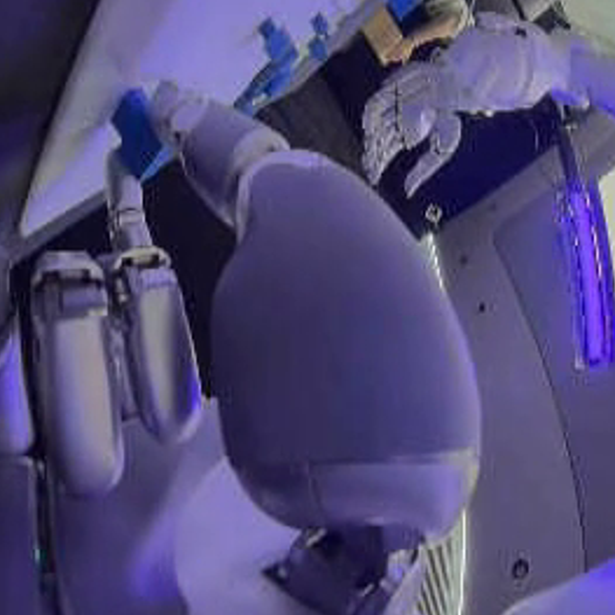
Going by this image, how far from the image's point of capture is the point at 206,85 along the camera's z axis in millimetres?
151

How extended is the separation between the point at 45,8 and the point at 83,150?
0.075 m

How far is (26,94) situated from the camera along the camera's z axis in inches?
2.25

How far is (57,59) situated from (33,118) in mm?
23

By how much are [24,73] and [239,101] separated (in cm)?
24.3

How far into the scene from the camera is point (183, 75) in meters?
0.116

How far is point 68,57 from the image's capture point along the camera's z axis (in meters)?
0.062

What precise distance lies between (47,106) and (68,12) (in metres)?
0.035

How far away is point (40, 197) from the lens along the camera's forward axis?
4.11 inches

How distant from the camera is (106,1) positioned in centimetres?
5.5

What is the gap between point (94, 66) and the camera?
6.9 centimetres

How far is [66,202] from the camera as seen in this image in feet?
0.448

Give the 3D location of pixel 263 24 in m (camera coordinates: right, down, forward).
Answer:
(-0.014, -0.101, 0.117)

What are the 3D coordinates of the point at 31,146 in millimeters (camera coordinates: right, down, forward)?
(-100, -45, 78)

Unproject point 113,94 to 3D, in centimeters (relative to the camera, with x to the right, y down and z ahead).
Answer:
(-7.1, -6.4, 9.0)

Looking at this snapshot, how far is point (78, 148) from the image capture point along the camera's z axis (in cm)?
10.2
